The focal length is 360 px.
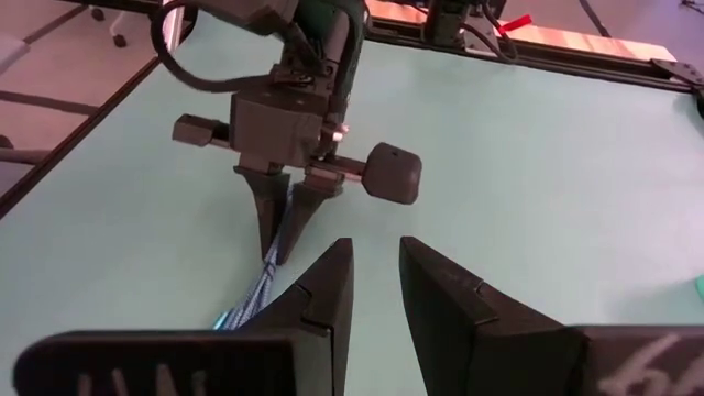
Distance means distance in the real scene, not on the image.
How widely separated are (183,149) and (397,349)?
27.4cm

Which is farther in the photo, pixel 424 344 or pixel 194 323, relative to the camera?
pixel 194 323

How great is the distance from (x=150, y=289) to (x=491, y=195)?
30.1 centimetres

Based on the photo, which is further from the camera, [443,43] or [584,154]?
[443,43]

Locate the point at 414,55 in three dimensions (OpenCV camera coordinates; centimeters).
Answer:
(8.8, -19.1, 48.8)

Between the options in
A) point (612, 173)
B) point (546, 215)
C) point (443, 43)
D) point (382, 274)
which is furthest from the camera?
point (443, 43)

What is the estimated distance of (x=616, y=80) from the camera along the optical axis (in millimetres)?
481

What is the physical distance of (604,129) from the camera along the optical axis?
0.41m

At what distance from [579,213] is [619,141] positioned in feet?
0.46

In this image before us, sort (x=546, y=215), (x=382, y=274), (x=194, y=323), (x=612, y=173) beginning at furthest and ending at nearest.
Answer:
1. (x=612, y=173)
2. (x=546, y=215)
3. (x=382, y=274)
4. (x=194, y=323)

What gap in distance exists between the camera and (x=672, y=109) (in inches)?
17.60

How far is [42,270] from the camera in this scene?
0.27 metres

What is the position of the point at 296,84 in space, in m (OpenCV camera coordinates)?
(-0.035, -0.072, 0.234)

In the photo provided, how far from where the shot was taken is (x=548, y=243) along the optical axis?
310 millimetres

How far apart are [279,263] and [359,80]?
26.5cm

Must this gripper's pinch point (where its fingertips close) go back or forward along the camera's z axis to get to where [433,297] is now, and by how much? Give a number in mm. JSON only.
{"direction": "back", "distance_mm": 30}

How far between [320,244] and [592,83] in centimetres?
43.7

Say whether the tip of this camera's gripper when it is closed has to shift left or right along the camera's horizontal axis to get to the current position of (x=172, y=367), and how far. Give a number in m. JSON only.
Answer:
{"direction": "left", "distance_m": 0.028}

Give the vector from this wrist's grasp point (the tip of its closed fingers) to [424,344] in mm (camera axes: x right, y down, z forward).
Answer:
(8, 18, -22)

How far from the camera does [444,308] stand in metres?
0.07

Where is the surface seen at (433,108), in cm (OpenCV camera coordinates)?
(9.9, -10.2, 42.0)

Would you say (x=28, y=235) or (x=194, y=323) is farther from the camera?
(x=28, y=235)

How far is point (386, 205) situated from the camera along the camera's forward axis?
12.86 inches

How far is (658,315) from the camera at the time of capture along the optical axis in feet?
0.90

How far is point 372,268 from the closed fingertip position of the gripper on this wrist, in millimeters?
181

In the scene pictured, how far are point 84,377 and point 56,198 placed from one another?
1.180 feet

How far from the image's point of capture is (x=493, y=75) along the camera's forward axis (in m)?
0.47
